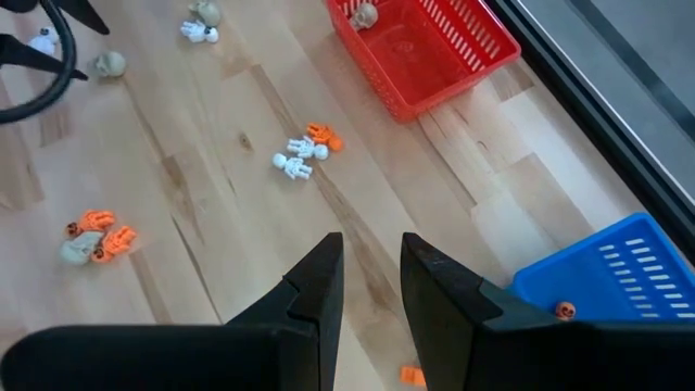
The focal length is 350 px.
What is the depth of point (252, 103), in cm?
32.9
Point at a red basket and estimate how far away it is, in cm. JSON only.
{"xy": [438, 42], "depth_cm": 34.8}
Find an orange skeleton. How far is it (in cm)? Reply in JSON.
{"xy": [114, 244], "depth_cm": 28.1}
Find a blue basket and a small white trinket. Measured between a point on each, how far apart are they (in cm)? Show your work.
Blue basket: pixel (621, 275), depth ≈ 27.7 cm
Small white trinket: pixel (293, 166), depth ≈ 30.1 cm
Gap across the image ≈ 27.7 cm
Depth gap = 30.1 - 27.7 = 2.4 cm
Total distance = √(gap across the image² + depth gap²) = √(27.7² + 2.4²) = 27.8 cm
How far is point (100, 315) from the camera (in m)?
0.276
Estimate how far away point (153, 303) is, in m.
0.279
